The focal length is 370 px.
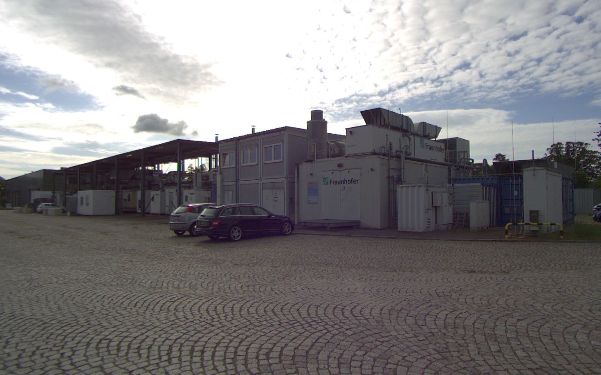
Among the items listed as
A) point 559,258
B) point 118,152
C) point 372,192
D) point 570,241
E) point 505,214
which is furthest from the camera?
point 118,152

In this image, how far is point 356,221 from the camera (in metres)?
18.7

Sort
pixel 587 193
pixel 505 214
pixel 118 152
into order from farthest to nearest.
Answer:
pixel 118 152
pixel 587 193
pixel 505 214

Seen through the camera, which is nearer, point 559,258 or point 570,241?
point 559,258

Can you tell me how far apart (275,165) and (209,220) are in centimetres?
946

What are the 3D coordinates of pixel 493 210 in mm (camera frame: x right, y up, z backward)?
(10296, -1191, -19657)

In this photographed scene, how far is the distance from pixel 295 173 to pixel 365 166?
484cm

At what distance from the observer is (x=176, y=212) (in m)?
17.2

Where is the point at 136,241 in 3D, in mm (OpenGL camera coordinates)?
(-6412, -2028, -14471)

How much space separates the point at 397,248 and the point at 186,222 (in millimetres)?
9739

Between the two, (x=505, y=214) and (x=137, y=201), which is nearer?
(x=505, y=214)

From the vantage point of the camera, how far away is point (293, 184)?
860 inches

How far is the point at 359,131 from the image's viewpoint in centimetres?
1877

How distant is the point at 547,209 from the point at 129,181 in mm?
49433

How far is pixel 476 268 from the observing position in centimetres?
886

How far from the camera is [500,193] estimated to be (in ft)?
64.4

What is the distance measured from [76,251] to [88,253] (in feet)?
2.47

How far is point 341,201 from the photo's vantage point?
19.4 meters

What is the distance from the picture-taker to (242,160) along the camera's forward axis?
85.4 ft

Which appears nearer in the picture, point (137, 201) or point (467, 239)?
point (467, 239)

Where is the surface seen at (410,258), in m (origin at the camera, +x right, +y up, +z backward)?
(3.05, -1.87, -10.19)

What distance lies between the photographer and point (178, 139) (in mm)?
33441

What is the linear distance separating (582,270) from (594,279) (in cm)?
160
